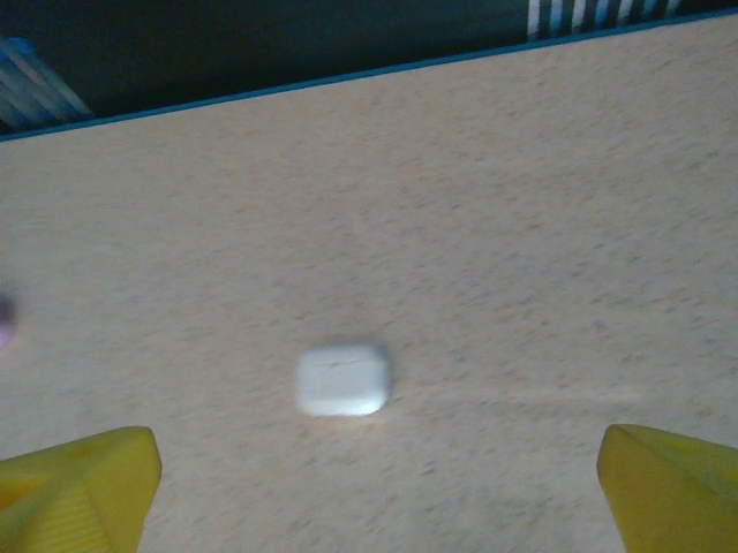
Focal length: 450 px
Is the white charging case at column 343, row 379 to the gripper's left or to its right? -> left
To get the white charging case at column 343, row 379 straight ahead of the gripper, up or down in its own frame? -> down
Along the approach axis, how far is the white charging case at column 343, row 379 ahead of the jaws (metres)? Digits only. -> 0.151
